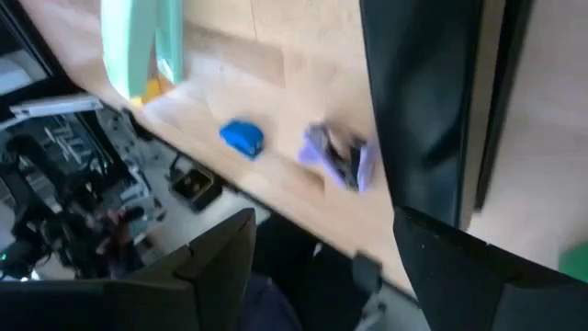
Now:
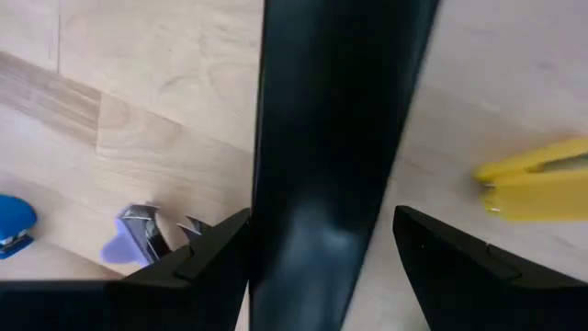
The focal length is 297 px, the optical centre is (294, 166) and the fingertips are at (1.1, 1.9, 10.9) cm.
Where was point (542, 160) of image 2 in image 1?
out of view
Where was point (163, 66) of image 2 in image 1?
[316, 21]
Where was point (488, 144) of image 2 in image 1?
out of view
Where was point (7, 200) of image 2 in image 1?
[247, 126]
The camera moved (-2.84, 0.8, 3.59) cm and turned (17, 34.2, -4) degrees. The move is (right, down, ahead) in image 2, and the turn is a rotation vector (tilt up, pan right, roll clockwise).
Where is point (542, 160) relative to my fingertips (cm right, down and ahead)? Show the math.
In image 1: out of view, so can't triangulate
Estimated depth ≈ 9.3 cm
Right of the camera ≈ 7.9 cm
Down from the camera ≈ -0.2 cm
From the fingertips = (right, down, depth) - fingertips = (7.9, -0.2, 9.3) - (1.1, 1.9, 10.9) = (6.8, -2.1, -1.6) cm
Between the fingers? no
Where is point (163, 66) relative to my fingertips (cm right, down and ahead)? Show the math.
In image 1: (316, 21)
Lens distortion: small
Without the rotation = (316, 21) rotated by (-17, -34.2, 4) degrees = (137, 105)
Parallax in y = 105 - 66 = 39 px
Pixels from centre = 105 - 166 = -61 px
Depth = (focal length * move down - pixels from centre * move ahead) / parallax = (297 * 0.8 - (-61) * 3.59) / 39 = (237.6 - (-218.99)) / 39 = 456.59 / 39 = 11.7 cm
Right of the camera = (x - centre x) * depth / focal length = (163 - 294) * 11.7 / 297 = -5.2 cm
Down from the camera = (y - centre y) * depth / focal length = (66 - 166) * 11.7 / 297 = -3.9 cm
From the fingertips = (right, down, depth) - fingertips = (-5.2, -3.9, 11.7) - (1.1, 1.9, 10.9) = (-6.3, -5.8, 0.8) cm
Between the fingers? no
